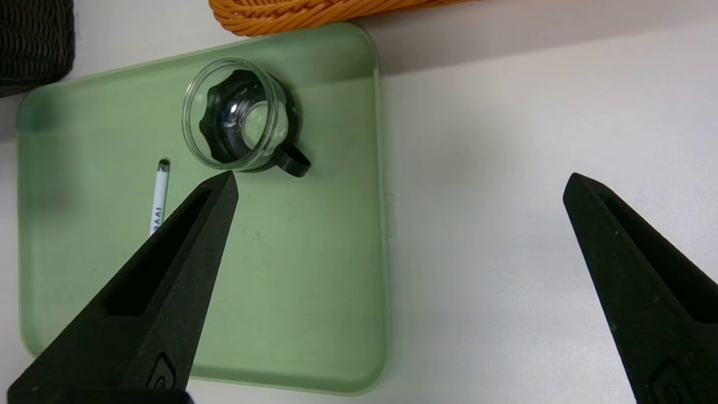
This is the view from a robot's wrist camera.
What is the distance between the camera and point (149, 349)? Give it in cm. 6.9
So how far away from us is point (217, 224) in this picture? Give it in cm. 10.5
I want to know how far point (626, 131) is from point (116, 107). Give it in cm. 41.4
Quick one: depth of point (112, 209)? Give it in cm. 39.5
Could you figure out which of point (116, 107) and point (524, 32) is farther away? point (116, 107)
